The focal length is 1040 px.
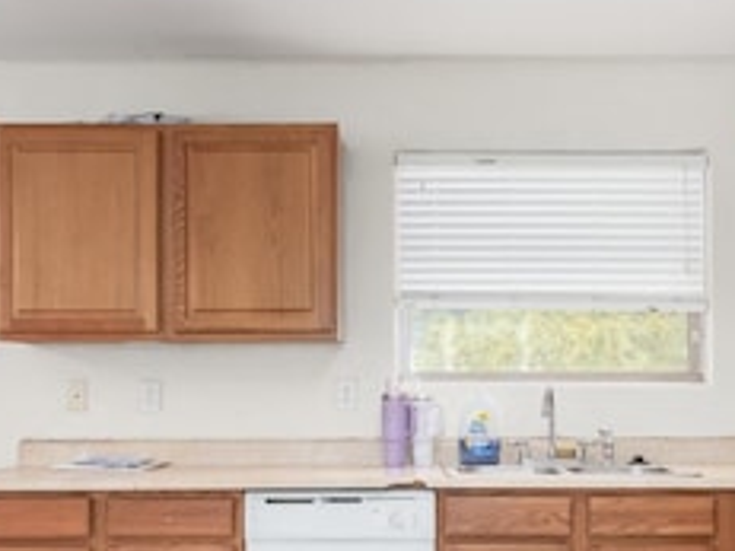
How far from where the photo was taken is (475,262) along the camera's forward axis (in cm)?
399

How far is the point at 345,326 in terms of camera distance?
3.95m

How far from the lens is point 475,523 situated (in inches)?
127

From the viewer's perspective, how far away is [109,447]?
12.9 ft

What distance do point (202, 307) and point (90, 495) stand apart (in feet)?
2.44

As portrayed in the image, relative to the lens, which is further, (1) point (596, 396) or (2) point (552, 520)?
(1) point (596, 396)

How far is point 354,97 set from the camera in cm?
404

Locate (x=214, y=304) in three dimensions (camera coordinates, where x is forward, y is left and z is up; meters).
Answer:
(3.63, 0.52, -0.11)

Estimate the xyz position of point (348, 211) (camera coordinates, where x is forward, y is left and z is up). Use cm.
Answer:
(400, 7, 23)

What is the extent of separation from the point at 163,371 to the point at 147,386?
9cm

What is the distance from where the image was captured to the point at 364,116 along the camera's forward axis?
13.2 feet

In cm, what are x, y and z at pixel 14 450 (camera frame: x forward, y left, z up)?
(396, 133, -67)

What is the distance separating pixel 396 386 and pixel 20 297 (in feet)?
4.46

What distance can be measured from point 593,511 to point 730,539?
44 centimetres

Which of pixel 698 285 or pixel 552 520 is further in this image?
pixel 698 285

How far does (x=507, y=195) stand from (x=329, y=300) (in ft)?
2.85

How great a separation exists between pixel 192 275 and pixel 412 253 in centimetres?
85

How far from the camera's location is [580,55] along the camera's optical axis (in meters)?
3.96

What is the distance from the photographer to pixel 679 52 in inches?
154

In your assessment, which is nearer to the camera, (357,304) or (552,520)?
(552,520)

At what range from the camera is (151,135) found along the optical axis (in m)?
3.68
